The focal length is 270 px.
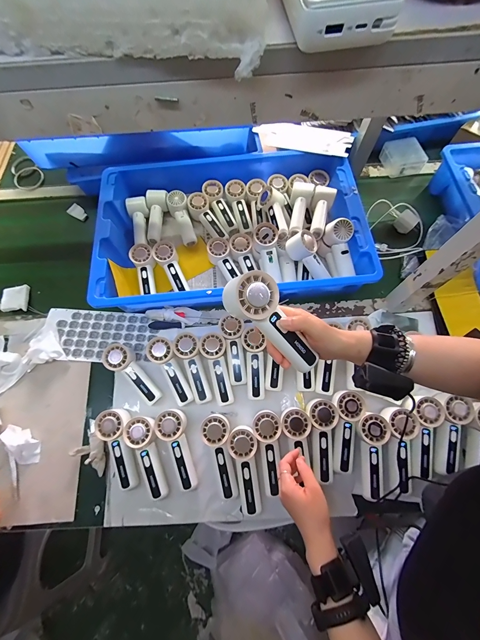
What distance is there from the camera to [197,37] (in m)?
0.19

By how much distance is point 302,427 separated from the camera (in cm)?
53.4

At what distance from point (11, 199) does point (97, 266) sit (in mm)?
570

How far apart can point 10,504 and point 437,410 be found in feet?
2.94

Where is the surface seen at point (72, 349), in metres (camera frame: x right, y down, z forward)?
(-0.411, 0.073, 0.656)

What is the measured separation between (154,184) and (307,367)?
728 millimetres

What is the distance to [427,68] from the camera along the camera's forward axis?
223 mm

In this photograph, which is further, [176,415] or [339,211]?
[339,211]

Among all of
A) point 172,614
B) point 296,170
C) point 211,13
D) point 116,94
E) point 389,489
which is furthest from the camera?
point 172,614

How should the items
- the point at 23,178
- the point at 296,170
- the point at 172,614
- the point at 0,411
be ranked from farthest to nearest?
1. the point at 172,614
2. the point at 23,178
3. the point at 296,170
4. the point at 0,411

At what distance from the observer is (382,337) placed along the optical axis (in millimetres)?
361

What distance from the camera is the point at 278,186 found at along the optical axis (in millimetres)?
749

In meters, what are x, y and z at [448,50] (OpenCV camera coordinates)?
(0.166, -0.215, 0.214)

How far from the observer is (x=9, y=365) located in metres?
0.65

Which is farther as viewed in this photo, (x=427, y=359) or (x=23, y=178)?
(x=23, y=178)

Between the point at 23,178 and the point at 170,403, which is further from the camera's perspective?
the point at 23,178

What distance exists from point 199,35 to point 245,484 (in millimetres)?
617

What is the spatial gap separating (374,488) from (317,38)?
0.66m

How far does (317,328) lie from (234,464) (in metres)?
0.36

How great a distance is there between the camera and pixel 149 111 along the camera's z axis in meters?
0.25

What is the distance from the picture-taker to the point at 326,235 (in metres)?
0.65

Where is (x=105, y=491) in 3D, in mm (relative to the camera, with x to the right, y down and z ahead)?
(-277, 354, 552)

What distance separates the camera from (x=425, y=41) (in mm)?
207
